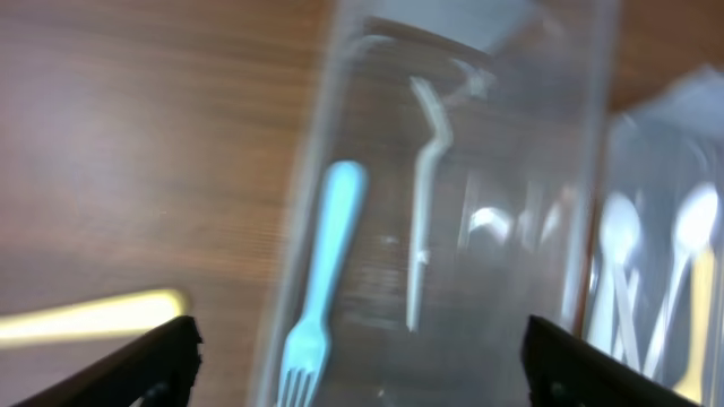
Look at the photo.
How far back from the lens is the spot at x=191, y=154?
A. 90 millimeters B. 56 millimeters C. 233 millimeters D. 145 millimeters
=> C
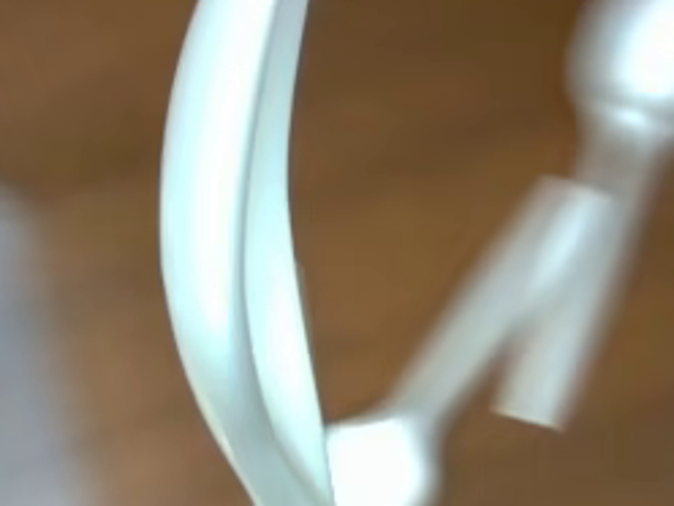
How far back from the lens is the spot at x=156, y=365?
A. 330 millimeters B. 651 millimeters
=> A
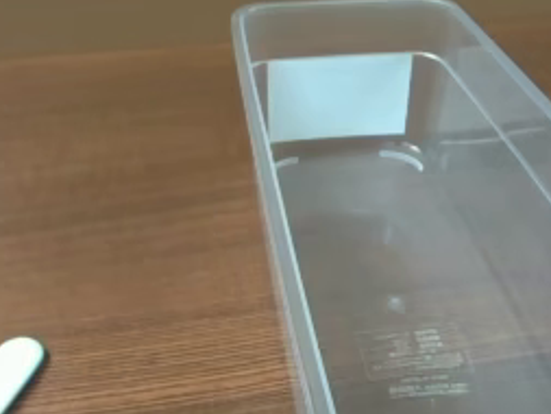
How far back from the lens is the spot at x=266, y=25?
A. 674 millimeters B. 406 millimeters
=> B
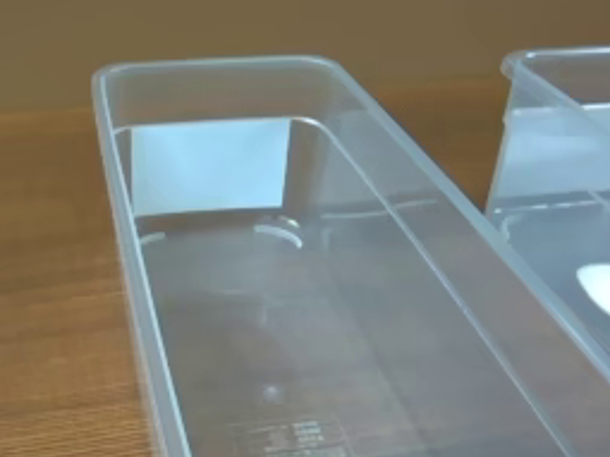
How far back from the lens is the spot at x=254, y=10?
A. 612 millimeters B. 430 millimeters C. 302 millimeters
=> A
